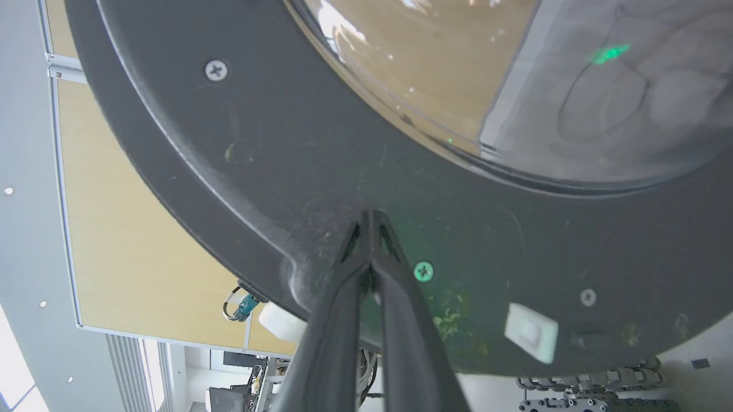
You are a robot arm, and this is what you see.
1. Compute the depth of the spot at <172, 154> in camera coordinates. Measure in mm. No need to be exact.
Roughly 111 millimetres.
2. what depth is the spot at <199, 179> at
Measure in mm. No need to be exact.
Roughly 114 millimetres.
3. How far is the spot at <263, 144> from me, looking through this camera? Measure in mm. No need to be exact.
Roughly 120 millimetres.
